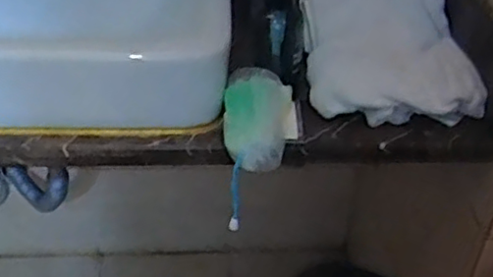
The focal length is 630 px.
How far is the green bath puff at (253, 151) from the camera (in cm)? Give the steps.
Edges: (236, 70), (236, 231)
True span ≈ 17.9 cm
Span in pixels = 231 - 70 = 161 px
Distance from the camera = focal length * true span / span in pixels = 630 * 17.9 / 161 = 70.0 cm
